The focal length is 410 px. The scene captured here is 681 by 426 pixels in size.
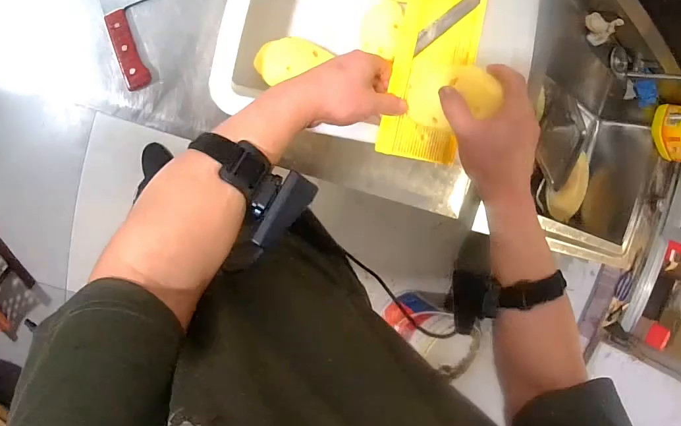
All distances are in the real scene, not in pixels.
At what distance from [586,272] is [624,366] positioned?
0.39 metres

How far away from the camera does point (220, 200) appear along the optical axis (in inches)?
11.27

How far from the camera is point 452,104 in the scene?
14.39 inches

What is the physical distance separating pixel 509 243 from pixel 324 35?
14.24 inches

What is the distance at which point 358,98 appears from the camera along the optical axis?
1.188 feet

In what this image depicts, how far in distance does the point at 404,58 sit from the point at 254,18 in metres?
0.19

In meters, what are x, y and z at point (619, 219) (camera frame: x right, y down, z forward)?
(1.089, 0.046, 1.317)

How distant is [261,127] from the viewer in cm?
31.5

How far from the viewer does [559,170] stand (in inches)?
41.56

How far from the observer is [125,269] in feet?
0.77

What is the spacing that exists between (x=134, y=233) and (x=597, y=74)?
4.341 feet

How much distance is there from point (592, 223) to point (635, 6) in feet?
2.85

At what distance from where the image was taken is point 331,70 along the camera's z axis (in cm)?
35.8

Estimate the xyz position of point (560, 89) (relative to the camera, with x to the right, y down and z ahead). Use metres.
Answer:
(0.634, -0.353, 1.008)

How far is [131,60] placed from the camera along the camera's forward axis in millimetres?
399

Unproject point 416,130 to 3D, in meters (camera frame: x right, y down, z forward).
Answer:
(0.085, -0.093, 0.443)

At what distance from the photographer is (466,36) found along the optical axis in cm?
43.3
